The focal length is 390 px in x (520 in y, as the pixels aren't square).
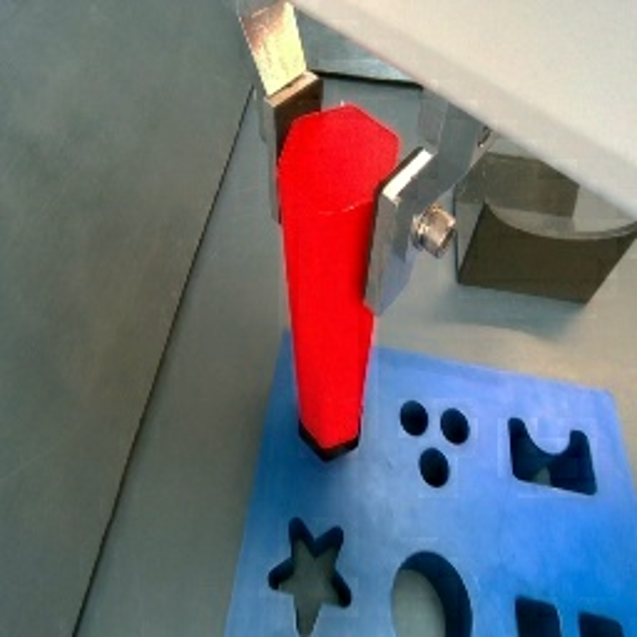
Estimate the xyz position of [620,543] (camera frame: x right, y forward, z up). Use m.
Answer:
(0.178, 0.222, -0.096)

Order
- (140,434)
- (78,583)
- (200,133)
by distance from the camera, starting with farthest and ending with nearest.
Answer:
(200,133), (140,434), (78,583)

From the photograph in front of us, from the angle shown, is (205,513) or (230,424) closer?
(205,513)

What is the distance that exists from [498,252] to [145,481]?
31.6cm

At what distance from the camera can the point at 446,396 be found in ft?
0.858

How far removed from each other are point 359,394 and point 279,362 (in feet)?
0.293

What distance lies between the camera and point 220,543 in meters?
0.269

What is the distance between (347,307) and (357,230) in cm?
3.2

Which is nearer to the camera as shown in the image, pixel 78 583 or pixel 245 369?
pixel 78 583

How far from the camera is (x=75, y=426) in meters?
0.263

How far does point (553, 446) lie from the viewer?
0.809 ft

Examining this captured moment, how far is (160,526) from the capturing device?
0.274 metres

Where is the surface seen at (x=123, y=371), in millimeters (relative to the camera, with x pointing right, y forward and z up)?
(-144, 297, -29)

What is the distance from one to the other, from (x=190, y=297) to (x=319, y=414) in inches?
7.91

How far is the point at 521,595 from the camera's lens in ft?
0.692

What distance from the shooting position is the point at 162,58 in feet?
1.242

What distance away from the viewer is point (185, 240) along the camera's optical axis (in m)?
0.368

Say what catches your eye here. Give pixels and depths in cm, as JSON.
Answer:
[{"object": "blue block", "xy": [496, 536], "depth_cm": 22.4}]
